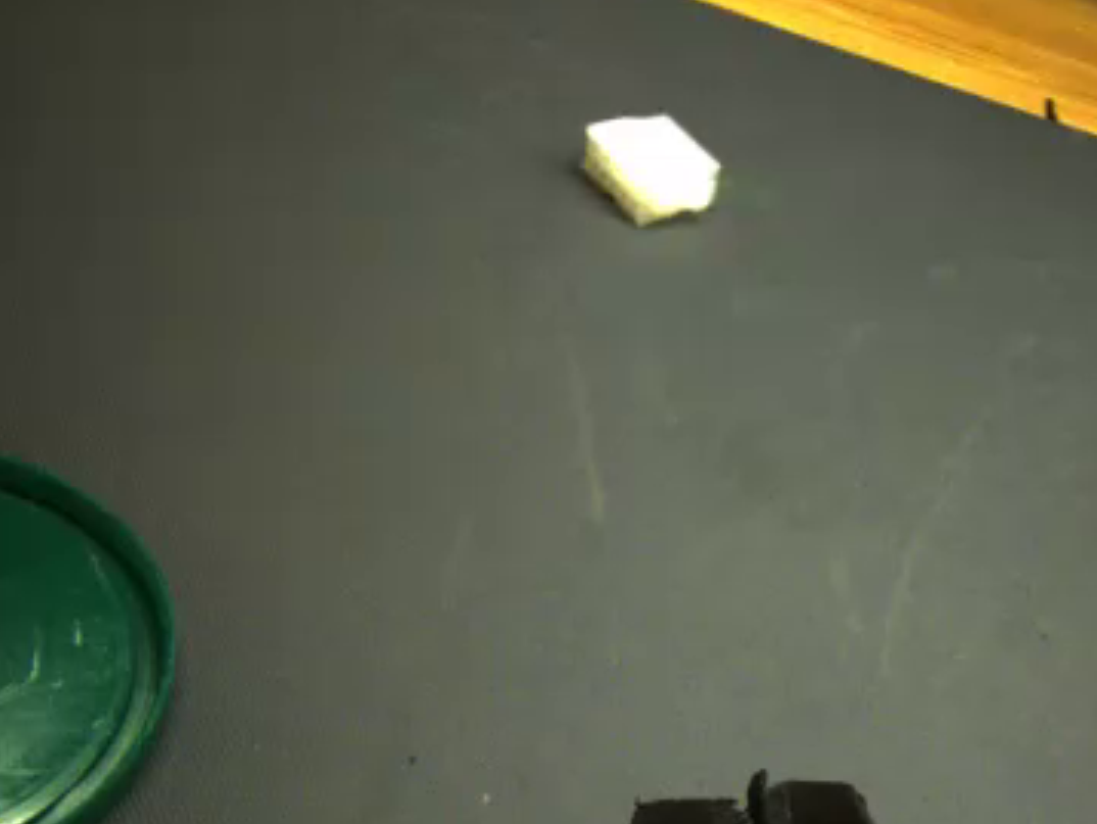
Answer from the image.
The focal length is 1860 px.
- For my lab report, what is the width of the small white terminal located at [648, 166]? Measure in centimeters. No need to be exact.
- approximately 3 cm
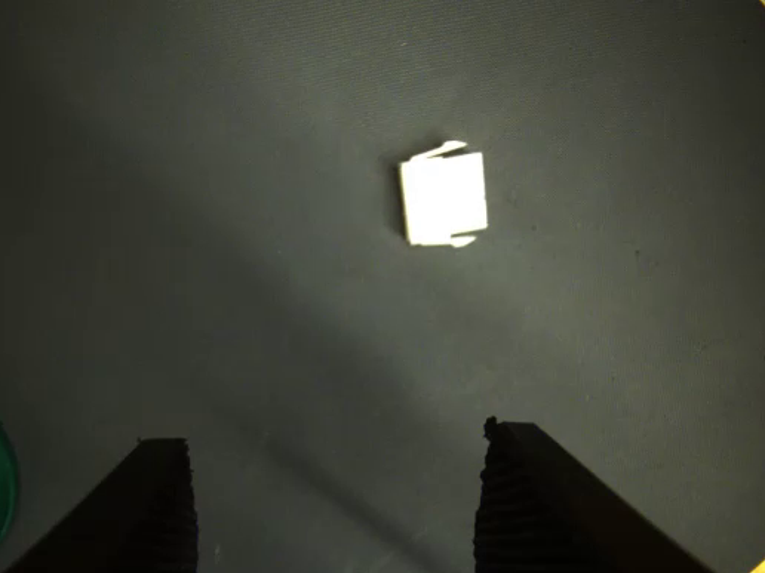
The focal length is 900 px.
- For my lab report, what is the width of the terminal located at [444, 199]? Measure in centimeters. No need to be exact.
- approximately 2 cm
